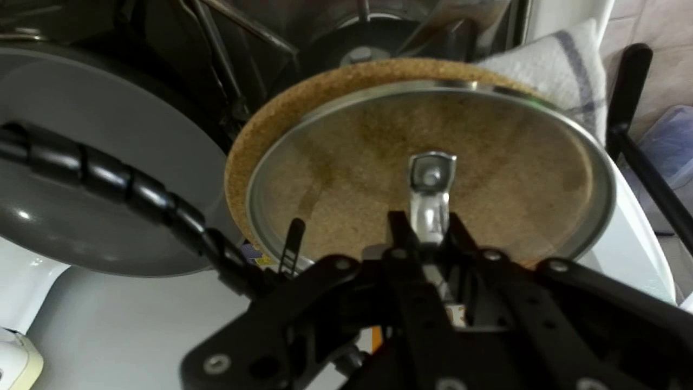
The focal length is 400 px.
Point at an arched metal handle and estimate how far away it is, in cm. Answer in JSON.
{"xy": [432, 176], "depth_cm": 15.1}
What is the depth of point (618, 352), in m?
0.103
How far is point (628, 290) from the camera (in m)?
0.108
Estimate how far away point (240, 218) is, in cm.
21.1
